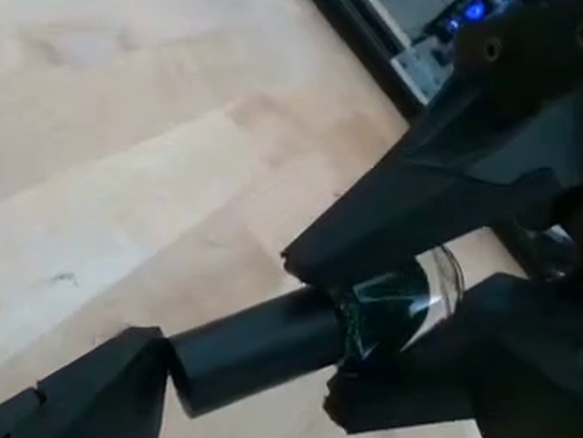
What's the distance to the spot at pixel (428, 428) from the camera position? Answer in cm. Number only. 29
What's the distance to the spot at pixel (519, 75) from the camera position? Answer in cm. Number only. 12
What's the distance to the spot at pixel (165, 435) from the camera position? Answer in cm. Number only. 19
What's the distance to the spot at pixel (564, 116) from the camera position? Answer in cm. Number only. 10
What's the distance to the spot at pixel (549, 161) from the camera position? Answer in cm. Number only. 10
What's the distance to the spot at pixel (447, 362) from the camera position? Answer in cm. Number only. 11
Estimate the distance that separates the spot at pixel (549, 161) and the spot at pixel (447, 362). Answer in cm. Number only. 4
